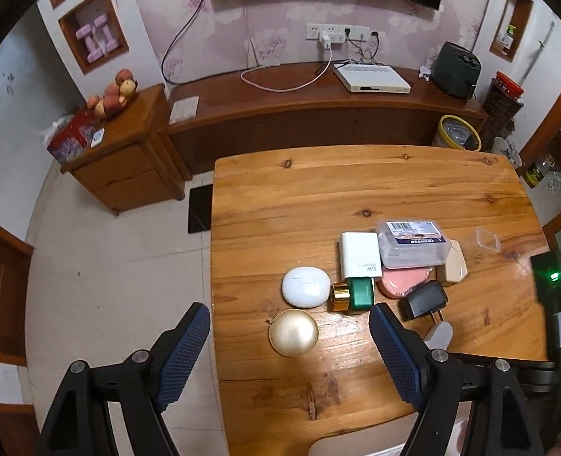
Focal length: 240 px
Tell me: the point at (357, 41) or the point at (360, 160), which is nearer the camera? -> the point at (360, 160)
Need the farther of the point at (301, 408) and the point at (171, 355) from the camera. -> the point at (301, 408)
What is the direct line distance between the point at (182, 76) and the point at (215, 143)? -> roughly 18.4 inches
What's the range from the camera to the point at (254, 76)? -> roughly 40.1 inches
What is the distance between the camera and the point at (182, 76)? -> roughly 40.3 inches
